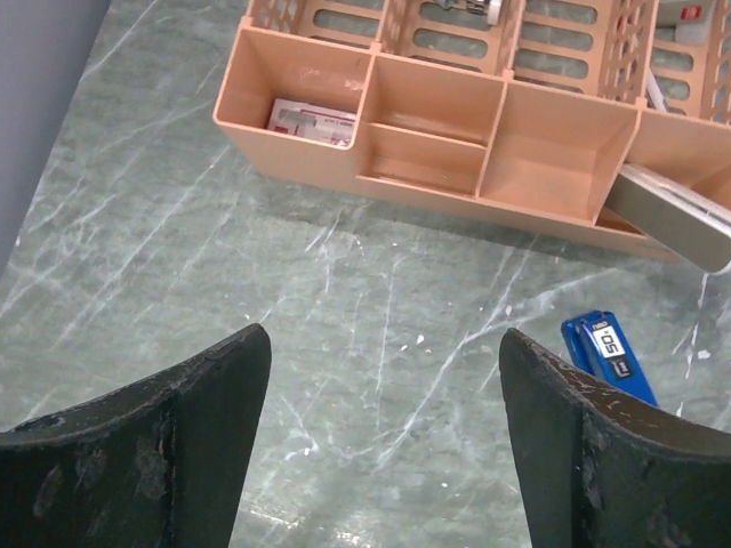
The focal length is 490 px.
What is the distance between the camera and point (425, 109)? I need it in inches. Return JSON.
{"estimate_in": 13.3}

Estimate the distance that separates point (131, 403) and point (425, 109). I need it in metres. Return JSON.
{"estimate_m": 0.297}

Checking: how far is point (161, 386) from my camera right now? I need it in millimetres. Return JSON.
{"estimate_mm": 97}

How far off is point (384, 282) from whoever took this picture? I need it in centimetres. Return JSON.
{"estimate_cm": 36.1}

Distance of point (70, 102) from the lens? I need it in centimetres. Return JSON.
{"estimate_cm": 41.0}

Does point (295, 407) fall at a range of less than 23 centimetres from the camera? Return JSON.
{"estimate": false}

